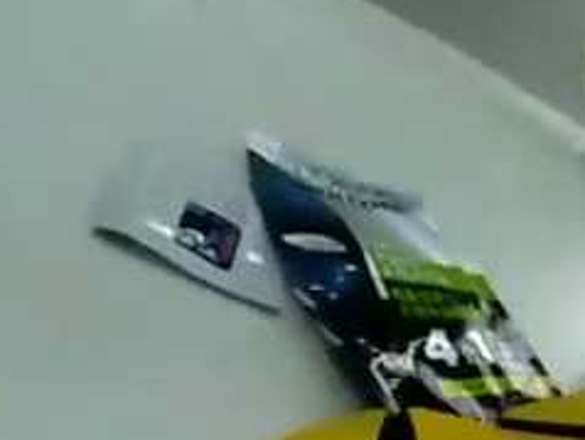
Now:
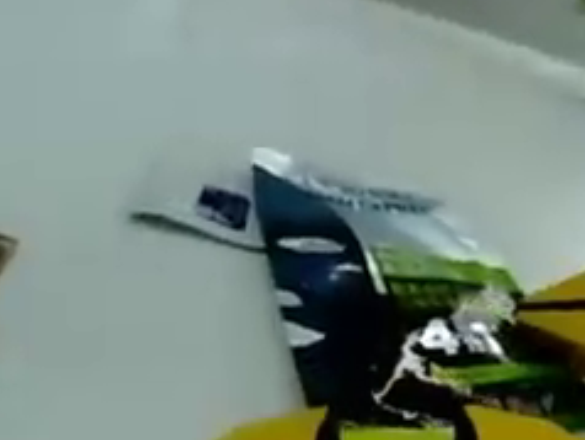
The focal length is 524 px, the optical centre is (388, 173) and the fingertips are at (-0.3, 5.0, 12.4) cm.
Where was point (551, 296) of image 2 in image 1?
[557, 414]
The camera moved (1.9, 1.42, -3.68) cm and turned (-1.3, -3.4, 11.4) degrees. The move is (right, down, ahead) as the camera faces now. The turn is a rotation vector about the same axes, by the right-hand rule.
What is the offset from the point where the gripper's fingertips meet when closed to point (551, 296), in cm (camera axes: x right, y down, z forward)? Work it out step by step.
Match in image 1: (557, 414)
Lens distortion: too large to triangulate
Depth by eye ≈ 19.6 cm
Right of the camera ≈ 6.4 cm
Down from the camera ≈ 4.8 cm
Offset = (right, down, depth) - fingertips = (6.4, 4.8, 19.6) - (-0.3, 5.0, 12.4) = (6.7, -0.2, 7.2) cm
Between the fingers? no
